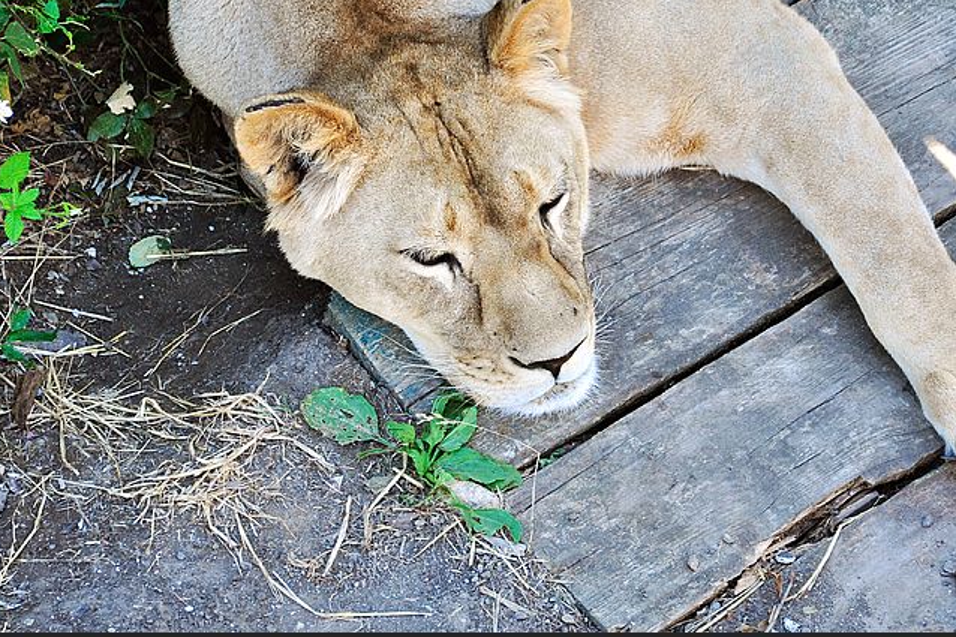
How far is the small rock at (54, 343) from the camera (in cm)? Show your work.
Opposite edges: (25, 351), (84, 335)
True span ≈ 13.0 cm
Span in the image = √((84 - 25)² + (351 - 335)²) = 61 px
Focal length ≈ 1540 px
Distance = focal length × true span / span in the image = 1540 × 13.0 / 61 = 328.2 cm
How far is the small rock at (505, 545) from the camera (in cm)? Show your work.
Opposite edges: (487, 540), (526, 552)
True span ≈ 7.4 cm
Span in the image = √((526 - 487)² + (552 - 540)²) = 41 px
Distance = focal length × true span / span in the image = 1540 × 7.4 / 41 = 278.0 cm
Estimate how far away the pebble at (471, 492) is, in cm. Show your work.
Opposite edges: (446, 483), (503, 506)
True span ≈ 11.5 cm
Span in the image = √((503 - 446)² + (506 - 483)²) = 61 px
Distance = focal length × true span / span in the image = 1540 × 11.5 / 61 = 290.3 cm
